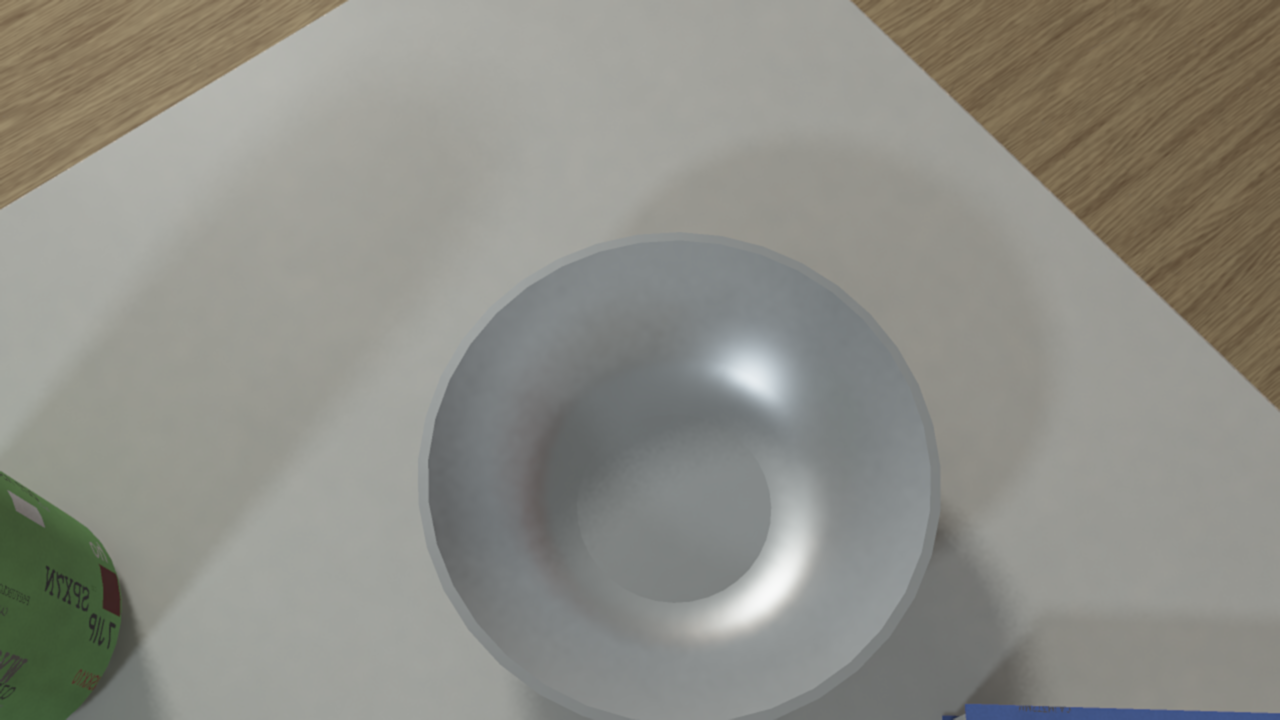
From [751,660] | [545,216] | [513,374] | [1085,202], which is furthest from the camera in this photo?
[1085,202]

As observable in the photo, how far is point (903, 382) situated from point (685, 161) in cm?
13.4

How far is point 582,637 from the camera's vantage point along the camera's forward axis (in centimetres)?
38.7

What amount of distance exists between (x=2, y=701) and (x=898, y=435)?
269mm

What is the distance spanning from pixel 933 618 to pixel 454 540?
156 mm

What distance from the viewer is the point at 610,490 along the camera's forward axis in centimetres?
41.7

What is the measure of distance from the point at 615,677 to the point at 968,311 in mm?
183

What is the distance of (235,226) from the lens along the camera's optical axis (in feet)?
1.500

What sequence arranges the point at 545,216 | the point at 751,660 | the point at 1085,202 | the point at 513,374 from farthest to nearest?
the point at 1085,202
the point at 545,216
the point at 513,374
the point at 751,660

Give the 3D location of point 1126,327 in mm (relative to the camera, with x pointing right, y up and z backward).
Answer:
(173, 12, -446)

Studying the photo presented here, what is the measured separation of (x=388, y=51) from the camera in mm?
487

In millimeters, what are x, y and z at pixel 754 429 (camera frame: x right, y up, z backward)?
(39, -23, -424)

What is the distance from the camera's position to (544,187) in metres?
0.465

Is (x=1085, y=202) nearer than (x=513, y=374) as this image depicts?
No

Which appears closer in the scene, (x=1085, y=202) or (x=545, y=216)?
(x=545, y=216)

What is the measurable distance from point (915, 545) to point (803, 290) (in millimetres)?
88

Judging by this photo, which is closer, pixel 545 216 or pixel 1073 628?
pixel 1073 628

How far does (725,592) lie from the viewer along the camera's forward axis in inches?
15.91

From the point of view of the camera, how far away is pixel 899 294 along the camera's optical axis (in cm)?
45.0

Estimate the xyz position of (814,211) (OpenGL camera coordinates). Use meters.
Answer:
(0.064, 0.055, -0.462)

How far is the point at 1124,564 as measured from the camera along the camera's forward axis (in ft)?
1.355

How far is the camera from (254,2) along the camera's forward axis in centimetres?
127.7

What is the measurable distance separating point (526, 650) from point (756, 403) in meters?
0.117
